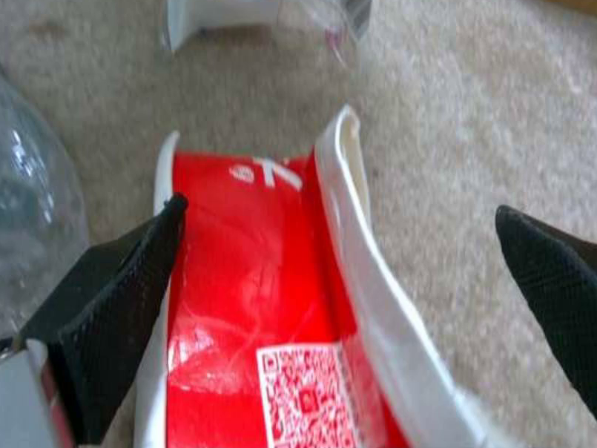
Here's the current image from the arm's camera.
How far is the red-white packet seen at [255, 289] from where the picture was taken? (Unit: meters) 0.13 meters
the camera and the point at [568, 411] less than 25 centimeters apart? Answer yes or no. yes
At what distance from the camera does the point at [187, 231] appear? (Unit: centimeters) 14 centimeters
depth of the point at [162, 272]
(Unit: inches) 4 inches
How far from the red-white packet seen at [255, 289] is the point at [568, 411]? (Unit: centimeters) 15 centimeters
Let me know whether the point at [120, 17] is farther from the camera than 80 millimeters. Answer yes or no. yes
